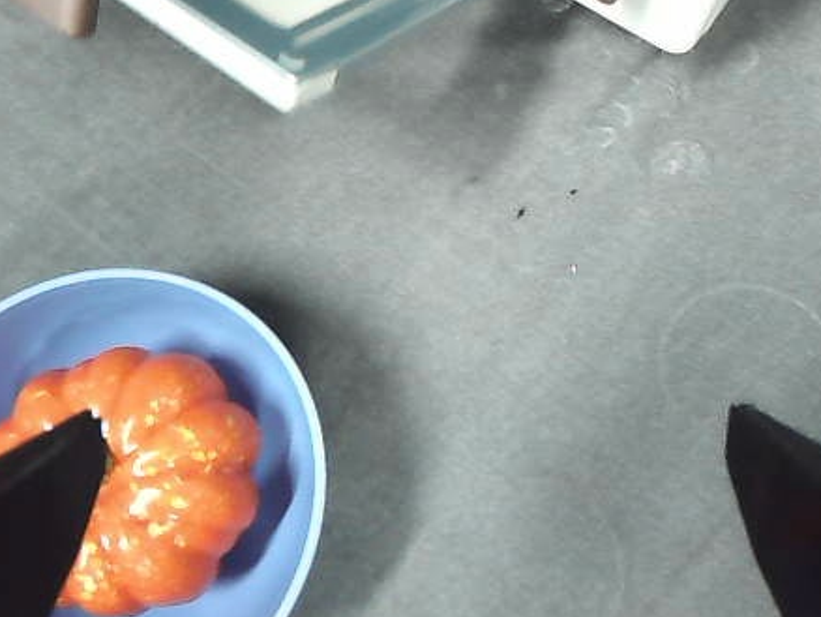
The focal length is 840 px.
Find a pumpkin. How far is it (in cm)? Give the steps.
Pixel: (177, 501)
Opposite edges: (80, 363), (199, 593)
Apparent span = sqrt((199 - 80)^2 + (593 - 363)^2) = 259 px
Actual span ≈ 7.8 cm
Distance from the camera = focal length * actual span / apparent span = 840 * 7.8 / 259 = 25.3 cm
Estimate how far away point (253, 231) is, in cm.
32.9
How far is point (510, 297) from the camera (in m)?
0.317
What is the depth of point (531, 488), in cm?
29.5
